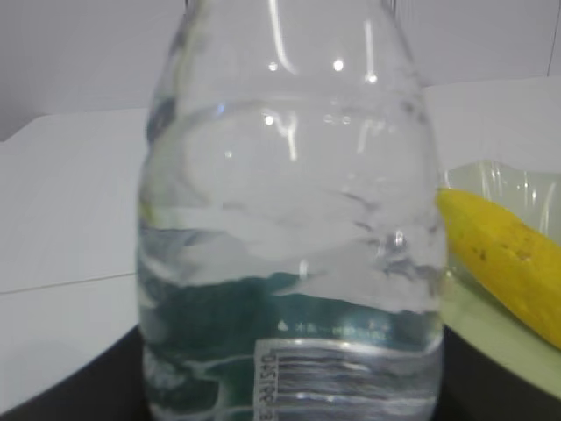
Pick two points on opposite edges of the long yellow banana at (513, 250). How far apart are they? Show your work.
True size ≈ 3.7 cm
Edges: (485, 287), (531, 229)
Size in the image = √((531 - 485)² + (287 - 229)²) = 74 px
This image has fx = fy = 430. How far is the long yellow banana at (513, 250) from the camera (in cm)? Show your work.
Depth = focal length · true size / size in the image = 430 · 3.7 / 74 = 21.5 cm
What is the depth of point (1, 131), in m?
0.779
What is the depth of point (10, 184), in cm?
35.7
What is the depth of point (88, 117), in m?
0.563
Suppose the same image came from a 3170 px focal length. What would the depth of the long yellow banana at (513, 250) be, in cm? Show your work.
Depth = focal length · true size / size in the image = 3170 · 3.7 / 74 = 158.5 cm
